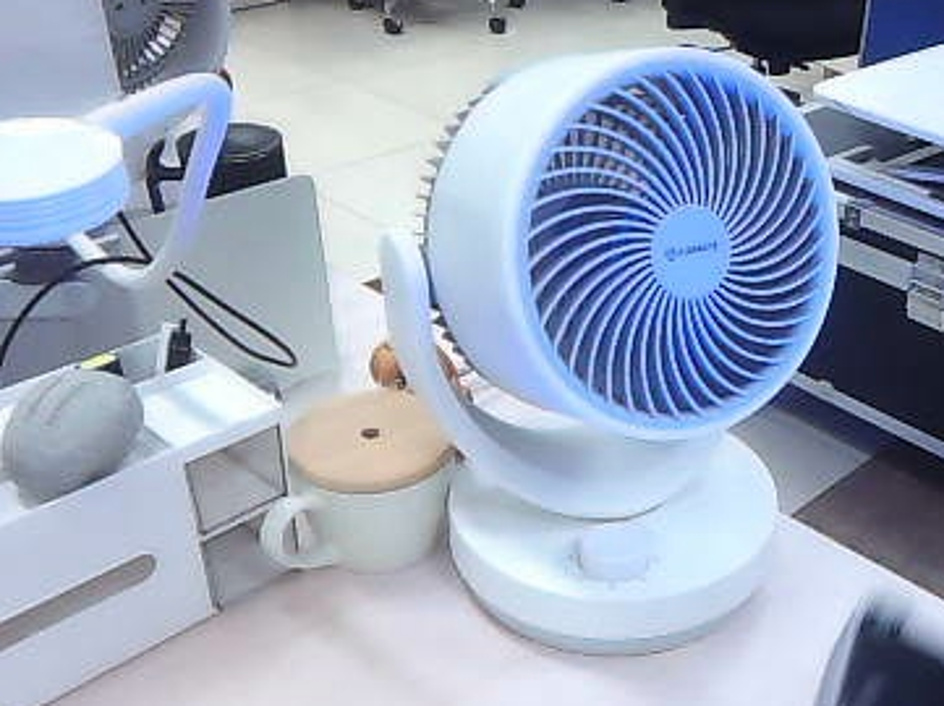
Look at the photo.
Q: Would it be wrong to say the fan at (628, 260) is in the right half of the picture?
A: no
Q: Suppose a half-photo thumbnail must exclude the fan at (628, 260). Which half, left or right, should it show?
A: left
